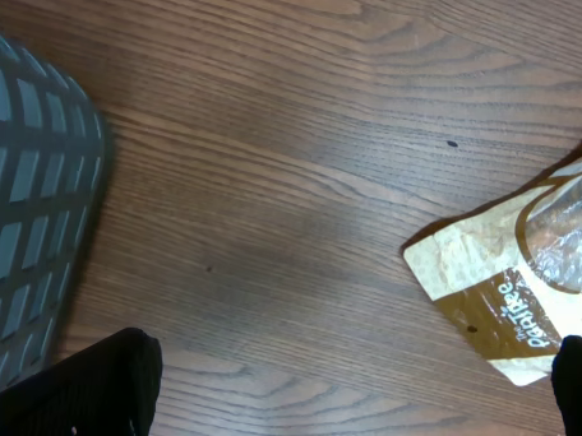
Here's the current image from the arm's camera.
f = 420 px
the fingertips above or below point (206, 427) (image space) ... Above.
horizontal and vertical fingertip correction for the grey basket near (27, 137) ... Left by 0.145 meters / up by 0.020 meters.
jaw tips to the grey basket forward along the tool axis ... 0.106 meters.
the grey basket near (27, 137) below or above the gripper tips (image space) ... Above.
